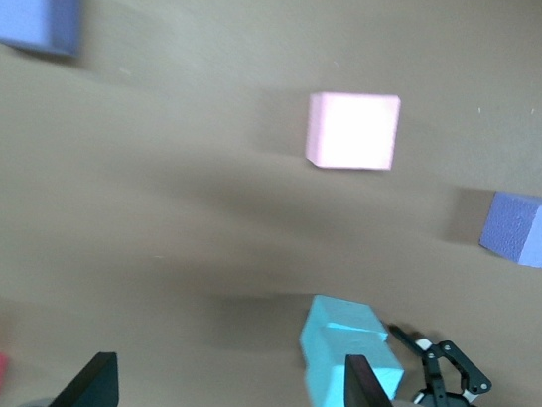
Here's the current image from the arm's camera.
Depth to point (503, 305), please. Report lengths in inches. 17.3 inches
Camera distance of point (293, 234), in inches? 15.6 inches
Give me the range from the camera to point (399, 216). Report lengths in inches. 15.9 inches
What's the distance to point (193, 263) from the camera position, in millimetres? 394 millimetres
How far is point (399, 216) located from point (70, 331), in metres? 0.369 metres
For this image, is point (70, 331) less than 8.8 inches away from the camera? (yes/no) no
